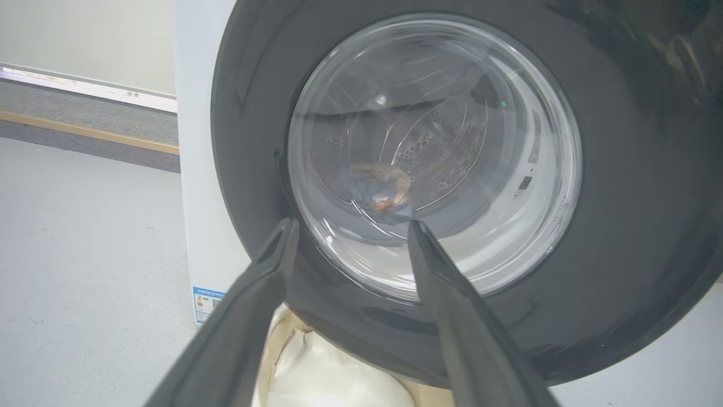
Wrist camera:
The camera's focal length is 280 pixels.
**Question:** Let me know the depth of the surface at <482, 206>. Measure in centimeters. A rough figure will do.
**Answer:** Roughly 44 centimeters from the viewpoint.

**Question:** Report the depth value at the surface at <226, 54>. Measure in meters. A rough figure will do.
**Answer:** The depth is 0.29 meters.

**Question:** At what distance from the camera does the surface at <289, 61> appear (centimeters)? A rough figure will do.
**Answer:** Its depth is about 32 centimeters.

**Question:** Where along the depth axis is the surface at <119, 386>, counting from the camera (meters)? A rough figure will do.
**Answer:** Looks like 0.48 meters.

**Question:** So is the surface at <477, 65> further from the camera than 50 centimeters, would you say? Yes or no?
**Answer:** no

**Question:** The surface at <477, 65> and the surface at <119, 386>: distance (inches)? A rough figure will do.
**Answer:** Roughly 31 inches.

